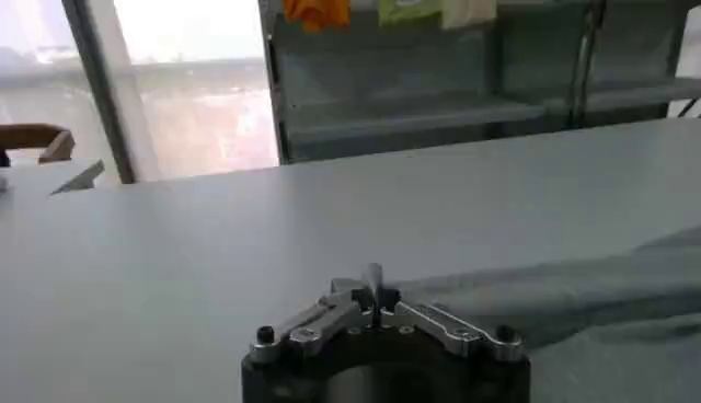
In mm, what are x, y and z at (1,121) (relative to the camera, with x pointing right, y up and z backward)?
(-1467, 357, -1509)

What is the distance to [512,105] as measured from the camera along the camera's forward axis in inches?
52.00

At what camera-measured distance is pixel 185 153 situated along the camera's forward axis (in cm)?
165.9

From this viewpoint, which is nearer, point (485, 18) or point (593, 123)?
point (485, 18)

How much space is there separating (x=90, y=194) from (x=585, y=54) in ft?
4.416

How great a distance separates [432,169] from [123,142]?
61.71 inches

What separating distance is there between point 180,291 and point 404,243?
19.8 cm

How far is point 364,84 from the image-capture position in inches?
58.41

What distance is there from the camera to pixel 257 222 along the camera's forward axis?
0.400 m

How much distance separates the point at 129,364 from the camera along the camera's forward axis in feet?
0.737

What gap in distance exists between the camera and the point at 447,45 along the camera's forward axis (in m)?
1.492

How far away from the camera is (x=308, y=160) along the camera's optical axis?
151.8 centimetres

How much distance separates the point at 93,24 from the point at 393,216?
1.652 m

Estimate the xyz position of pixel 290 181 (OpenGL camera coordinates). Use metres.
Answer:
(-0.087, 0.036, -0.518)

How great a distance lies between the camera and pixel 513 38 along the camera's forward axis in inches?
57.61

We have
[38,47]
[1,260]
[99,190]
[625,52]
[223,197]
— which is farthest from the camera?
[625,52]

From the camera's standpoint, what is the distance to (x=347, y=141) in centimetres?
150.8

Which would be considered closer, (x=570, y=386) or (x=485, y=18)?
(x=570, y=386)

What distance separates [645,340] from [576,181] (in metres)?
0.289

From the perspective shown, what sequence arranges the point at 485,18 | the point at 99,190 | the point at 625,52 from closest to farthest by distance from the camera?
the point at 99,190
the point at 485,18
the point at 625,52

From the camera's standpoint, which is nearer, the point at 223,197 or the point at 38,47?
the point at 223,197

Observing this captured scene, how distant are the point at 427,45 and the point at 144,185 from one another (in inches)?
50.71

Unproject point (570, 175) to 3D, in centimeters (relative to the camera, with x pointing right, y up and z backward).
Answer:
(29.2, 4.1, -48.0)
